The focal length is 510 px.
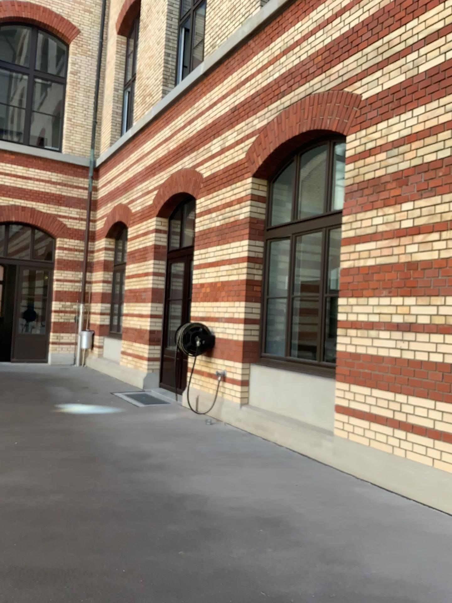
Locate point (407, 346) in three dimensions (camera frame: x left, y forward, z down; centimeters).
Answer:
(-146, 409, 38)

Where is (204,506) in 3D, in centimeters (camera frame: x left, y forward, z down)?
(16, 362, 148)

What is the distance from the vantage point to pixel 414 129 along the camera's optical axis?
4.15 metres

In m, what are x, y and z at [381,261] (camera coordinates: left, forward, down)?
(-1.34, 4.39, -0.33)

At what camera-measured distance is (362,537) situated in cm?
318

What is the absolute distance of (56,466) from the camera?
4363 mm

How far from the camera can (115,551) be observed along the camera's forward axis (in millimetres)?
2930

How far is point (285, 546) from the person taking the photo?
3035mm

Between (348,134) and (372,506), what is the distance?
3314mm

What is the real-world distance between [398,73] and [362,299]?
77.8 inches

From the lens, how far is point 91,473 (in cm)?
423

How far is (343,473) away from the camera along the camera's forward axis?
4.48m

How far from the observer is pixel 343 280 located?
4797mm

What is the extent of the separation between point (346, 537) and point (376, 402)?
4.60 ft

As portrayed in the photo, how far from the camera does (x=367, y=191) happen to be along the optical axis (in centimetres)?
459

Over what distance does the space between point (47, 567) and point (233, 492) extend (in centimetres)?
157
